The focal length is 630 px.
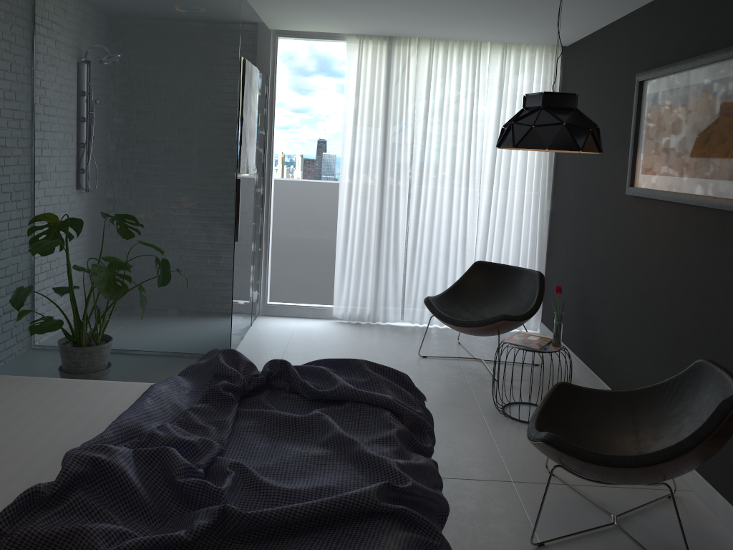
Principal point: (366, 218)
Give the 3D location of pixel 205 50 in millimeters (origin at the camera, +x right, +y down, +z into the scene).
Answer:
(-1083, -1132, 4260)

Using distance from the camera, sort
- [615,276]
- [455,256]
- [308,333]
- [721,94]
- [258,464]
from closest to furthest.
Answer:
[258,464]
[721,94]
[615,276]
[308,333]
[455,256]

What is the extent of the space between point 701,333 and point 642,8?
2.01 meters

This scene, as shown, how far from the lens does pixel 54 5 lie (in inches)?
167

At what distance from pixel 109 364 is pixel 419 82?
10.7 feet

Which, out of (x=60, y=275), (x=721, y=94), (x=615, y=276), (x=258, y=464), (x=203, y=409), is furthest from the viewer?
(x=60, y=275)

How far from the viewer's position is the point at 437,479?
6.92 ft

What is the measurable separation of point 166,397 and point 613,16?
11.8 ft

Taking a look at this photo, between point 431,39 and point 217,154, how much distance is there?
214 cm

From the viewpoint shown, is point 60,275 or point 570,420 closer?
point 570,420

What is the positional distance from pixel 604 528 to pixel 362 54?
13.1ft

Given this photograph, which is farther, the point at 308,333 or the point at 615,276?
the point at 308,333

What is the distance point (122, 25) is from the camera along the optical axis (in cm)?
424

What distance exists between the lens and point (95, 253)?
4403mm

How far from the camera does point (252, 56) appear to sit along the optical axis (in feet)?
18.0

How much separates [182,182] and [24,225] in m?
1.09

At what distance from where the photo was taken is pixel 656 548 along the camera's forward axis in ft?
8.24

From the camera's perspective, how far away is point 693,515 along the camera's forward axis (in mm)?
2765

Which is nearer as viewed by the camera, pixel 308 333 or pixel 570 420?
pixel 570 420

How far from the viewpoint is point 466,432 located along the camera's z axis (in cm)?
349

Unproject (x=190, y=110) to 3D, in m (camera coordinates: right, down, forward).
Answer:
(-1.20, -0.73, 4.30)

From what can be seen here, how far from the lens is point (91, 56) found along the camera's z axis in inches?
168

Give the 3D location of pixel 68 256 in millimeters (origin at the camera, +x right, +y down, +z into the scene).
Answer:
(-1735, 218, 3680)
